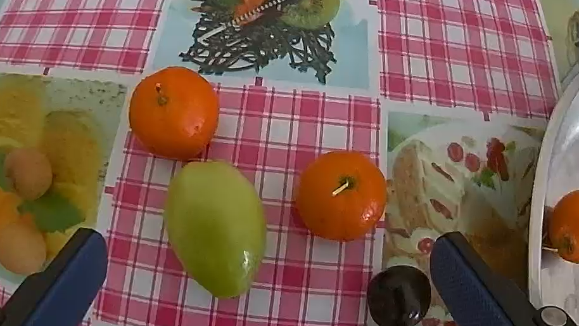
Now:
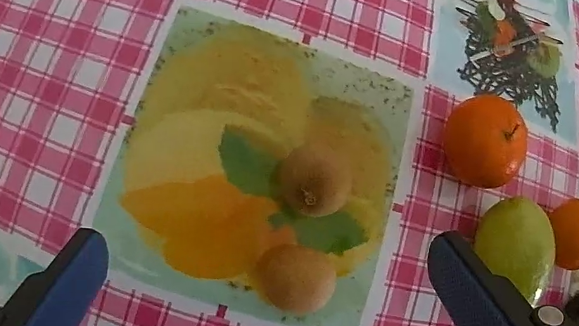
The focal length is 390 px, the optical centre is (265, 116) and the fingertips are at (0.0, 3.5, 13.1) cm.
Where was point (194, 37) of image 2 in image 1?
out of view
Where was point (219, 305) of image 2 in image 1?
out of view
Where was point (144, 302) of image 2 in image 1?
out of view
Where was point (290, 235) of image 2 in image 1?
[30, 220]
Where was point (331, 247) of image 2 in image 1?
[57, 227]
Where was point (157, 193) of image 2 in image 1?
out of view
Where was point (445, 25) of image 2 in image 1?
[172, 18]
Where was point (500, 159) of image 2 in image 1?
[157, 128]
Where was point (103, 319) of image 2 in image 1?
out of view
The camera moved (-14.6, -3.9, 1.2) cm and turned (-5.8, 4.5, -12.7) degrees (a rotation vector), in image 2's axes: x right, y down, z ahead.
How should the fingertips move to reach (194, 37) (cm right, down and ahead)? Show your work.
In image 1: out of view, so can't triangulate
Depth ≈ 16.1 cm
Right of the camera ≈ -3.0 cm
Down from the camera ≈ -3.4 cm
From the fingertips = (right, down, depth) − fingertips = (-3.0, -3.4, 16.1) − (0.0, 3.5, 13.1) = (-3.0, -6.9, 3.0) cm
Between the fingers? no
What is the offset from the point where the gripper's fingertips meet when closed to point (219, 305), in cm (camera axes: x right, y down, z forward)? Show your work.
In image 1: out of view, so can't triangulate
Depth ≈ 13.2 cm
Right of the camera ≈ -1.7 cm
Down from the camera ≈ 7.0 cm
From the fingertips = (right, down, depth) − fingertips = (-1.7, 7.0, 13.2) − (0.0, 3.5, 13.1) = (-1.7, 3.5, 0.1) cm
Between the fingers? no
